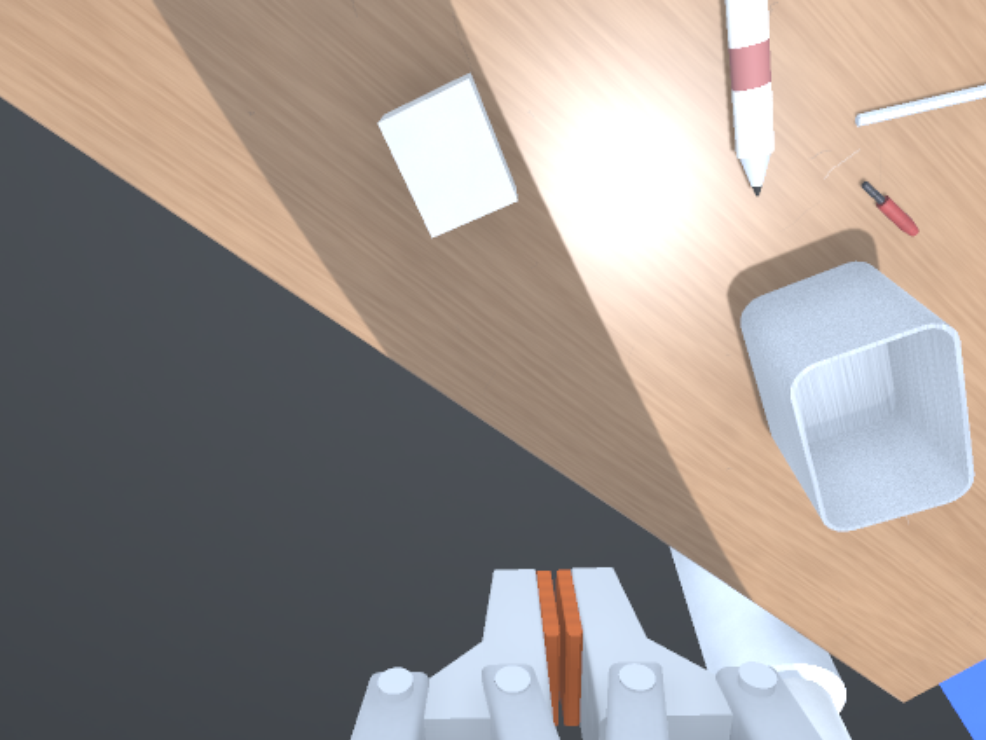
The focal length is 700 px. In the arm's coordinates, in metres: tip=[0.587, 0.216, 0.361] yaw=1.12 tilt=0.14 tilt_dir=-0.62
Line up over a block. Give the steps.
Block: at (449, 156)
Where the gripper would land: (513, 194)
Error right in the picture ≈ -0.029 m
Error up in the picture ≈ 0.024 m
Picture right, in the arm's axes = (cos(yaw), sin(yaw)) = (cos(1.12), sin(1.12)) = (0.436, 0.900)
Picture up, in the arm's axes = (-sin(yaw), cos(yaw)) = (-0.900, 0.436)
Move = error right × picture right + error up × picture up = -0.029 × (0.436, 0.900) + 0.024 × (-0.900, 0.436) = (-0.034, -0.016) m
Target = tip + move = (0.587, 0.216) + (-0.034, -0.016) = (0.553, 0.200) m
Distance to move = √((-0.034)² + (-0.016)²) = 0.038 m
Lined up before the move (within 0.02 m)? 0.038 ≥ 0.02, so no
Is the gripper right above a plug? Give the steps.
Plug: at (892, 210)
Where the gripper would land: (513, 194)
Error right in the picture ≈ 0.182 m
Error up in the picture ≈ -0.013 m
Picture right, in the arm's axes = (cos(yaw), sin(yaw)) = (cos(1.12), sin(1.12)) = (0.436, 0.900)
Picture up, in the arm's axes = (-sin(yaw), cos(yaw)) = (-0.900, 0.436)
Move = error right × picture right + error up × picture up = 0.182 × (0.436, 0.900) + (-0.013) × (-0.900, 0.436) = (0.091, 0.158) m
Target = tip + move = (0.587, 0.216) + (0.091, 0.158) = (0.678, 0.374) m
Distance to move = √(0.091² + 0.158²) = 0.182 m
Lined up (within 0.02 m)? 0.182 ≥ 0.02, so no
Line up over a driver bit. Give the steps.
Driver bit: at (938, 102)
Where the gripper would land: (513, 194)
Error right in the picture ≈ 0.189 m
Error up in the picture ≈ 0.034 m
Picture right, in the arm's axes = (cos(yaw), sin(yaw)) = (cos(1.12), sin(1.12)) = (0.436, 0.900)
Picture up, in the arm's axes = (-sin(yaw), cos(yaw)) = (-0.900, 0.436)
Move = error right × picture right + error up × picture up = 0.189 × (0.436, 0.900) + 0.034 × (-0.900, 0.436) = (0.052, 0.185) m
Target = tip + move = (0.587, 0.216) + (0.052, 0.185) = (0.639, 0.401) m
Distance to move = √(0.052² + 0.185²) = 0.192 m
Lined up before the move (within 0.02 m)? 0.192 ≥ 0.02, so no
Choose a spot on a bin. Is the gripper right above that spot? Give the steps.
Bin: at (864, 400)
Where the gripper would land: (513, 194)
Error right in the picture ≈ 0.197 m
Error up in the picture ≈ -0.122 m
Picture right, in the arm's axes = (cos(yaw), sin(yaw)) = (cos(1.12), sin(1.12)) = (0.436, 0.900)
Picture up, in the arm's axes = (-sin(yaw), cos(yaw)) = (-0.900, 0.436)
Move = error right × picture right + error up × picture up = 0.197 × (0.436, 0.900) + (-0.122) × (-0.900, 0.436) = (0.196, 0.124) m
Target = tip + move = (0.587, 0.216) + (0.196, 0.124) = (0.783, 0.340) m
Distance to move = √(0.196² + 0.124²) = 0.232 m
Lined up (within 0.02 m)? 0.232 ≥ 0.02, so no
